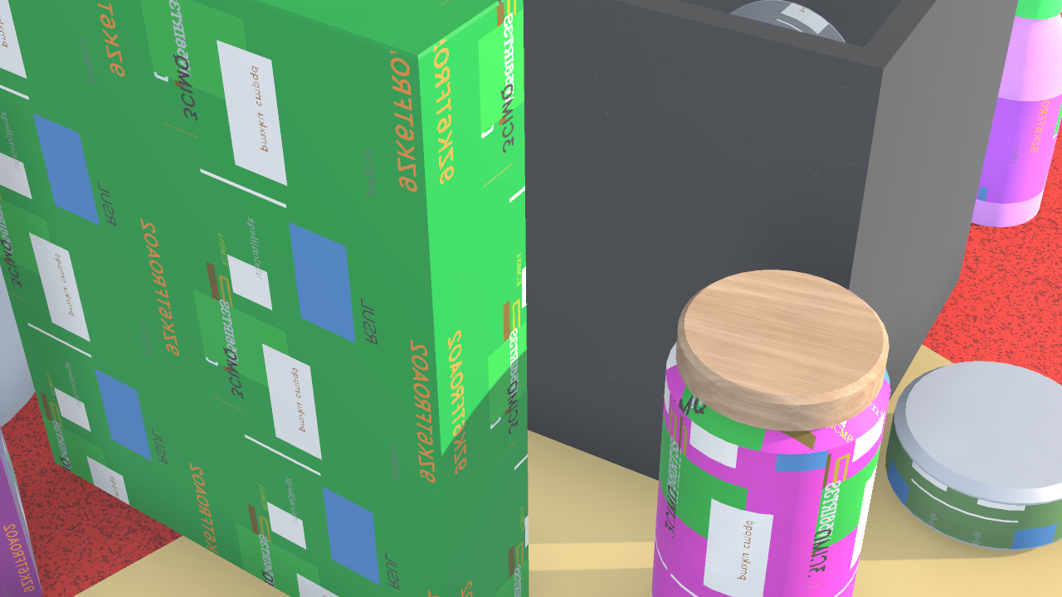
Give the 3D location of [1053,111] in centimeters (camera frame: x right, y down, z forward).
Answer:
(25.9, -9.3, 76.0)

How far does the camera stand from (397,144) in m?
0.426

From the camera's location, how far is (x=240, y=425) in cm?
55.6

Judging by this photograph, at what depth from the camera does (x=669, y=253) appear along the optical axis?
1.902 ft

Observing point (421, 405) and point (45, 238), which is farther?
point (45, 238)

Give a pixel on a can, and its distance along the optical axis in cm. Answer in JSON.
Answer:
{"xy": [981, 454], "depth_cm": 61.6}

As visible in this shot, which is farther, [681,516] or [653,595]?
[653,595]

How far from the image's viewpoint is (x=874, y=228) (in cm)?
55.2

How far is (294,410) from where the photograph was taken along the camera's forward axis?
20.86 inches

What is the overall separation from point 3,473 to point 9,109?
0.134 meters

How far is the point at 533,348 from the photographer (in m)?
0.648

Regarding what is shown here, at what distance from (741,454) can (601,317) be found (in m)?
0.148

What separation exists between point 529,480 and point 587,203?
13.5cm

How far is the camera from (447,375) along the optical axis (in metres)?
0.478

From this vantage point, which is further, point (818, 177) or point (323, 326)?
point (818, 177)

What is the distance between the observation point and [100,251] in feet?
1.797

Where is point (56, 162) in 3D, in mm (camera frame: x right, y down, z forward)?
(-166, -47, 534)

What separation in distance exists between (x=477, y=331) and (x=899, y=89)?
0.550 feet
